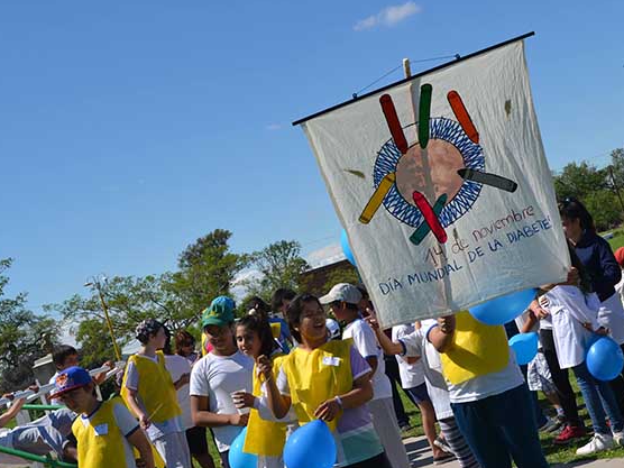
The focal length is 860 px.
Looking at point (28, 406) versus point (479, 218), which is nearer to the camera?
point (479, 218)

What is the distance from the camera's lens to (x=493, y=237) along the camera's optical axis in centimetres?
492

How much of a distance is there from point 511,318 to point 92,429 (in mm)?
2918

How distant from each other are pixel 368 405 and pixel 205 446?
3.77 meters

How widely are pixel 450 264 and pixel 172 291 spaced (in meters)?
52.9

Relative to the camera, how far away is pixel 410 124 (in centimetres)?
500

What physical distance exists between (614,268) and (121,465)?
4199mm

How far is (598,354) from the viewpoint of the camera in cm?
663

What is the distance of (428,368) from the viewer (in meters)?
6.36

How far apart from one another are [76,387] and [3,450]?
5.11 feet

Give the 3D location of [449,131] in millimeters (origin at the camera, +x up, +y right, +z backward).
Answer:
(591, 795, -4974)

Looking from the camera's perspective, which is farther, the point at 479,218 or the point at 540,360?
the point at 540,360

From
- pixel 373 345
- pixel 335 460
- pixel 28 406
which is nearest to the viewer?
pixel 335 460

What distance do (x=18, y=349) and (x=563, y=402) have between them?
62100mm

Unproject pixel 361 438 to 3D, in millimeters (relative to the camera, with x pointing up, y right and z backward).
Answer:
(-1181, 289, -4973)

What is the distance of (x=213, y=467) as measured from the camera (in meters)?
9.94

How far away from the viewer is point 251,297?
707 cm

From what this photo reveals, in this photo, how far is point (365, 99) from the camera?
5.00 m

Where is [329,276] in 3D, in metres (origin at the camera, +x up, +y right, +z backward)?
(-3.57, 1.46, -72.34)

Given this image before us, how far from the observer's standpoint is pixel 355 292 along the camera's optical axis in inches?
256

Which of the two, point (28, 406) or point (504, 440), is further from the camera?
point (28, 406)

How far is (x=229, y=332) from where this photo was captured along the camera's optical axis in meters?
6.35

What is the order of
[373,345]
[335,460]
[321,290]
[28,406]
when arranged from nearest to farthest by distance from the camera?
1. [335,460]
2. [373,345]
3. [28,406]
4. [321,290]
